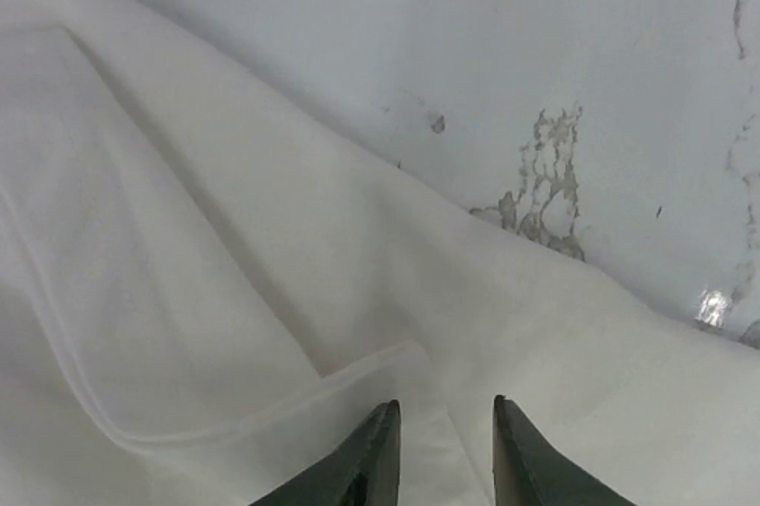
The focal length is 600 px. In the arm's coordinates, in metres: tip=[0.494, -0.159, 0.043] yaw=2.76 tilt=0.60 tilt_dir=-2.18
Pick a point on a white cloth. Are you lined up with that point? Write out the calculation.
White cloth: at (201, 281)
Spot straight below the gripper: (438, 397)
Offset right in the picture ~ -0.056 m
Offset up in the picture ~ 0.034 m
Picture right, in the arm's axes = (cos(yaw), sin(yaw)) = (cos(2.76), sin(2.76)) = (-0.928, 0.372)
Picture up, in the arm's axes = (-sin(yaw), cos(yaw)) = (-0.372, -0.928)
Move = offset right * picture right + offset up * picture up = -0.056 * (-0.928, 0.372) + 0.034 * (-0.372, -0.928) = (0.039, -0.052) m
New position = tip + move = (0.494, -0.159) + (0.039, -0.052) = (0.533, -0.211) m
Length of the move = sqrt(0.039**2 + (-0.052)**2) = 0.065 m
Lined up (within 0.02 m)? 0.065 >= 0.02, so no
